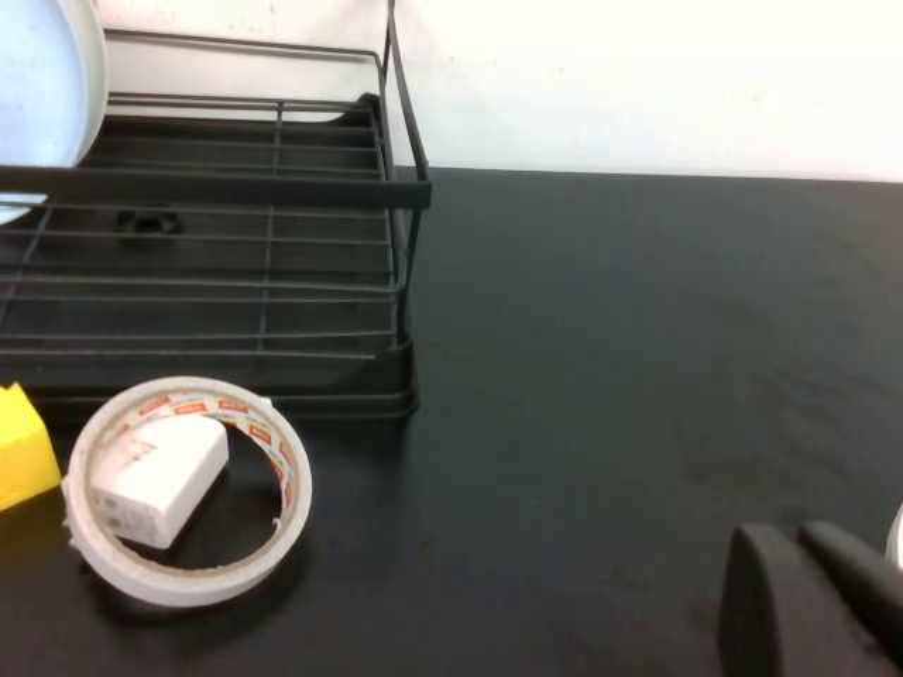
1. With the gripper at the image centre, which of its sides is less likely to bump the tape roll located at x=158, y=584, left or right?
right
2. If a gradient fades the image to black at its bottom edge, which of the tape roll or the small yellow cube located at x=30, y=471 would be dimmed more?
the tape roll
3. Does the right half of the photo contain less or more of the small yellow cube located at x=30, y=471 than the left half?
less
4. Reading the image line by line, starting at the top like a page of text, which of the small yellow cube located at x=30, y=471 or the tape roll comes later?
the tape roll
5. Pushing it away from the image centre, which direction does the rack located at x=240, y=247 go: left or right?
left
